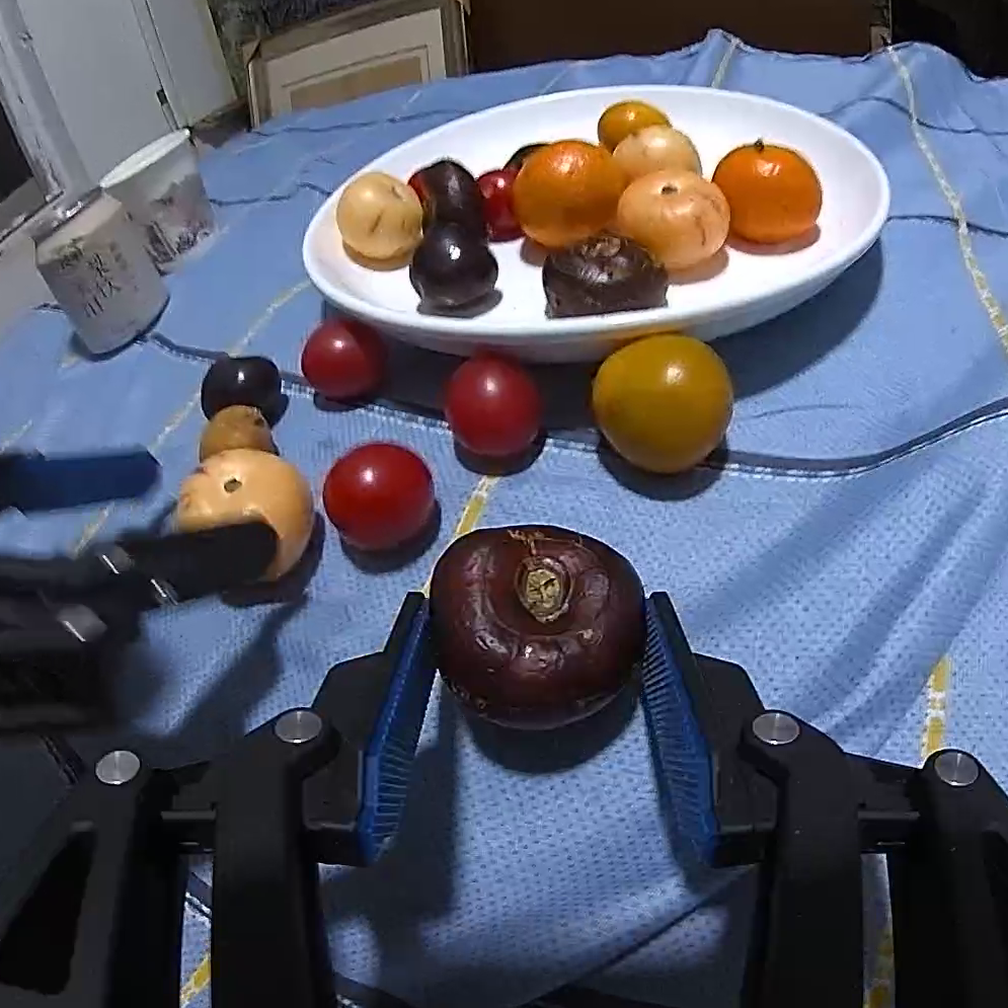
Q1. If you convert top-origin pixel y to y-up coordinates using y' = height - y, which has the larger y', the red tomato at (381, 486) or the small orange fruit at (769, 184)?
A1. the small orange fruit

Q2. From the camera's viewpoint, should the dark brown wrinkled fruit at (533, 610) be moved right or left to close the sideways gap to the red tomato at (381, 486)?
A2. left

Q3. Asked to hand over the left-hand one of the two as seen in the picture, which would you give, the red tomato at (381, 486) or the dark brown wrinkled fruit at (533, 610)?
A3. the red tomato

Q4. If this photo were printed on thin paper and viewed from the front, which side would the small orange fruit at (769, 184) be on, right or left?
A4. right

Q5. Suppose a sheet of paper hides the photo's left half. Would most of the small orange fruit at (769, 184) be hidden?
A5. no

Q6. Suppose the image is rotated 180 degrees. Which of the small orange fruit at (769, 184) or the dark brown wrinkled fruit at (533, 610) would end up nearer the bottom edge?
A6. the small orange fruit

